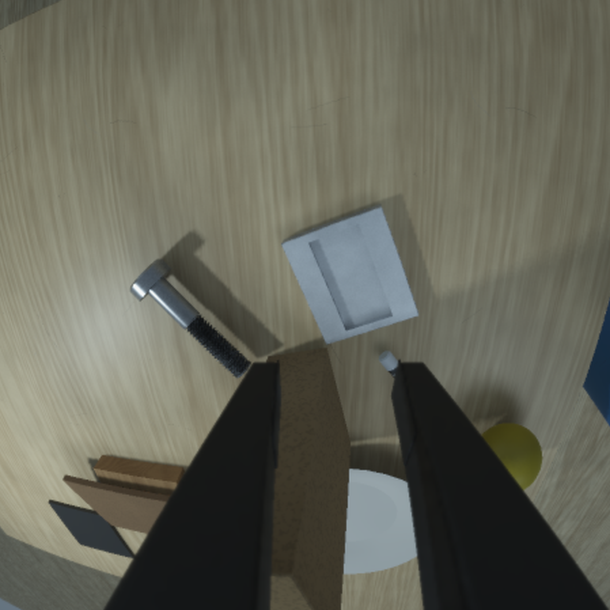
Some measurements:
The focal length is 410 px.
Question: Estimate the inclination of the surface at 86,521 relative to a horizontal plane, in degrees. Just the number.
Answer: 0

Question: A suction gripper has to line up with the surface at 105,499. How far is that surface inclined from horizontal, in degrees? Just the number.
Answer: 14

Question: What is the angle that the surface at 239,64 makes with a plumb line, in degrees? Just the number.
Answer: 90

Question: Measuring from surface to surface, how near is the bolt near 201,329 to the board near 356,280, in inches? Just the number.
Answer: 2.1

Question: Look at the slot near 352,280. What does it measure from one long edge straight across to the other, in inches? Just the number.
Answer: 1.2

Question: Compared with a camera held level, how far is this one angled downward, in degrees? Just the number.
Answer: 65

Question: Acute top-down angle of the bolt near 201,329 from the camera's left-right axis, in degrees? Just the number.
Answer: 47

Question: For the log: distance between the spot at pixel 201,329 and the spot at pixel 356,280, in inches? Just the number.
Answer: 4.1

